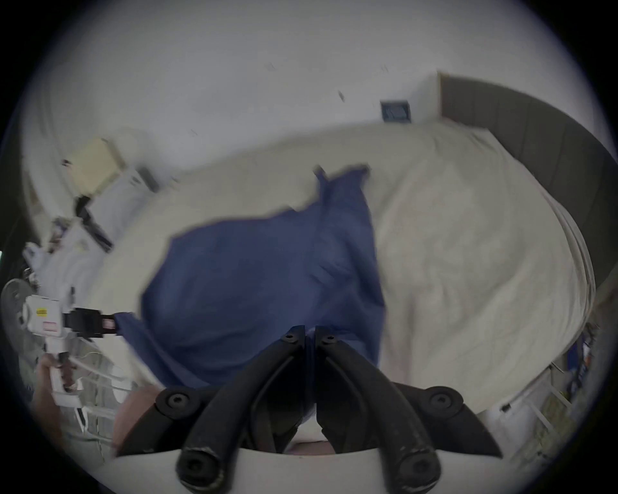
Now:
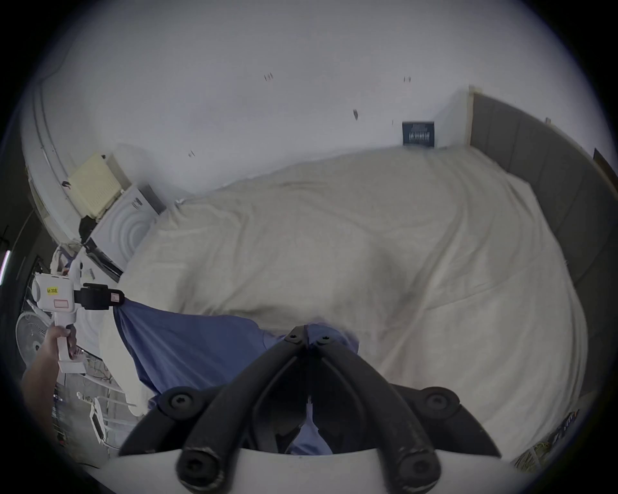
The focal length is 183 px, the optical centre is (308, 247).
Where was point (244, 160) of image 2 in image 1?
[241, 136]
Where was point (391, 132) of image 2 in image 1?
[371, 110]
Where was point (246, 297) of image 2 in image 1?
[247, 210]
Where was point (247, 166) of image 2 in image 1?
[242, 142]
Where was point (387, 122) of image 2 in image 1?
[367, 102]
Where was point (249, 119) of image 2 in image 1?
[248, 99]
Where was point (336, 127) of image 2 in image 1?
[324, 106]
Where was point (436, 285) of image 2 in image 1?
[417, 182]
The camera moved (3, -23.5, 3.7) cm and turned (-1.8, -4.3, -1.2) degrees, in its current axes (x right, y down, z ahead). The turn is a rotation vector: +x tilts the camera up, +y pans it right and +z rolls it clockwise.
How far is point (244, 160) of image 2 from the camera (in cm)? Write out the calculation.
In image 1: (241, 136)
Lens distortion: too large to triangulate
Estimated depth ≈ 93.3 cm
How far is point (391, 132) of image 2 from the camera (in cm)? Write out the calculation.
In image 1: (371, 110)
Lens distortion: too large to triangulate
Estimated depth ≈ 72.1 cm
